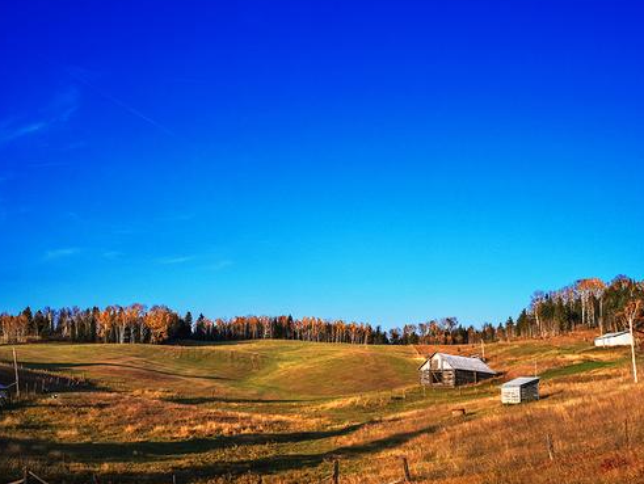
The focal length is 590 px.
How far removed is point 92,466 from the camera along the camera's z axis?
30413mm

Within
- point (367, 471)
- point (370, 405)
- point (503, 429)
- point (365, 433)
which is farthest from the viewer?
point (370, 405)

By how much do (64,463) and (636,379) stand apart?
42930 millimetres

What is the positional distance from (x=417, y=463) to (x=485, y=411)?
80.0 ft

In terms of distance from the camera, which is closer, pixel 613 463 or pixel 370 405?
pixel 613 463

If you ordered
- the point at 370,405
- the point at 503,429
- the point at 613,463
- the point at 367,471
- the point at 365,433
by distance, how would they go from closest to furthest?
1. the point at 613,463
2. the point at 367,471
3. the point at 503,429
4. the point at 365,433
5. the point at 370,405

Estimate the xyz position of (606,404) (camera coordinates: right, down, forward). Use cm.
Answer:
(1737, 991, 3565)

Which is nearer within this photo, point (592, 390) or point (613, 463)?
point (613, 463)

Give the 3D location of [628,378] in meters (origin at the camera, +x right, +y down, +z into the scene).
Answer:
(28.36, 12.60, 53.88)

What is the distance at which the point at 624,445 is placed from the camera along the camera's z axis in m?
22.0

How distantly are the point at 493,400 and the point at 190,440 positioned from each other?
34.4m

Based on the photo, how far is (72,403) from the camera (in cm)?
5645

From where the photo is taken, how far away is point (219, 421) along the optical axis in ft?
162

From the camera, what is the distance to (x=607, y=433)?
26.3 meters

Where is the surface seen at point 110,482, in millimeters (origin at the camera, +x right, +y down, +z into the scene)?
(-9153, 10428, 26234)

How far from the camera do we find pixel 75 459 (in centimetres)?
3262

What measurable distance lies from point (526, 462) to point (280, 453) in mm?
18011

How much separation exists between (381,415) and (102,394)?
31.3 meters

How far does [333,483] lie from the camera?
21993mm

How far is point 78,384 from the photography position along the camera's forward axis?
77015 millimetres

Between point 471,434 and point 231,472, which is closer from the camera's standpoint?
point 231,472

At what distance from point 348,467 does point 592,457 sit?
1355 cm

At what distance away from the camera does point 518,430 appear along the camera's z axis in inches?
1277
